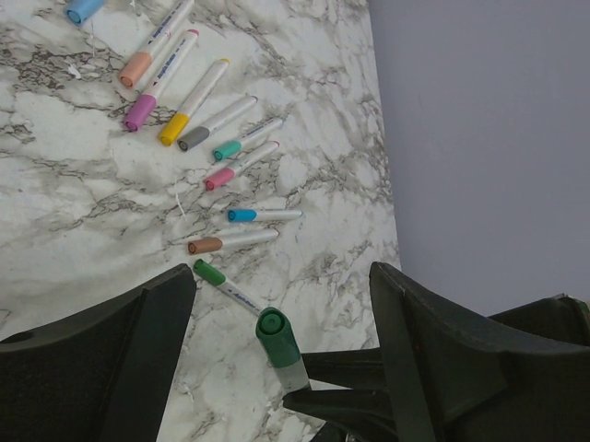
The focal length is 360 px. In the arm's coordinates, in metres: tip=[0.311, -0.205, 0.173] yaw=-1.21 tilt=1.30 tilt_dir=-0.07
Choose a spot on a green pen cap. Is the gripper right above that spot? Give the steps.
Green pen cap: pixel (275, 336)
Where the gripper would land: (81, 281)
Gap right in the picture ≈ -0.009 m (measured in the arm's xy plane; from this camera angle, the point appears right of the landing spot)
Gap up in the picture ≈ -0.024 m
Picture right, in the arm's axes = (cos(yaw), sin(yaw)) = (cos(-1.21), sin(-1.21)) = (0.353, -0.936)
Picture up, in the arm's axes = (-sin(yaw), cos(yaw)) = (0.936, 0.353)
Move = gap right · picture right + gap up · picture up = -0.009 · (0.353, -0.936) + (-0.024) · (0.936, 0.353) = (-0.026, 0.000) m
Goal = tip + move = (0.311, -0.205) + (-0.026, 0.000) = (0.285, -0.205) m
Distance to move = √((-0.026)² + 0.000²) = 0.026 m
Lined up (within 0.02 m)? 0.026 ≥ 0.02, so no
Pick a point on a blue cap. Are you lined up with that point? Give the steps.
Blue cap: pixel (236, 215)
Where the gripper would land: (81, 281)
Gap right in the picture ≈ 0.134 m
Gap up in the picture ≈ 0.068 m
Picture right, in the arm's axes = (cos(yaw), sin(yaw)) = (cos(-1.21), sin(-1.21)) = (0.353, -0.936)
Picture up, in the arm's axes = (-sin(yaw), cos(yaw)) = (0.936, 0.353)
Move = gap right · picture right + gap up · picture up = 0.134 · (0.353, -0.936) + 0.068 · (0.936, 0.353) = (0.111, -0.101) m
Goal = tip + move = (0.311, -0.205) + (0.111, -0.101) = (0.422, -0.306) m
Distance to move = √(0.111² + (-0.101)²) = 0.150 m
Lined up (within 0.02 m)? 0.150 ≥ 0.02, so no
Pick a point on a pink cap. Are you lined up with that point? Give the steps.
Pink cap: pixel (144, 105)
Where the gripper would land: (81, 281)
Gap right in the picture ≈ 0.025 m
Gap up in the picture ≈ 0.134 m
Picture right, in the arm's axes = (cos(yaw), sin(yaw)) = (cos(-1.21), sin(-1.21)) = (0.353, -0.936)
Picture up, in the arm's axes = (-sin(yaw), cos(yaw)) = (0.936, 0.353)
Move = gap right · picture right + gap up · picture up = 0.025 · (0.353, -0.936) + 0.134 · (0.936, 0.353) = (0.134, 0.024) m
Goal = tip + move = (0.311, -0.205) + (0.134, 0.024) = (0.445, -0.181) m
Distance to move = √(0.134² + 0.024²) = 0.136 m
Lined up (within 0.02 m)? 0.136 ≥ 0.02, so no
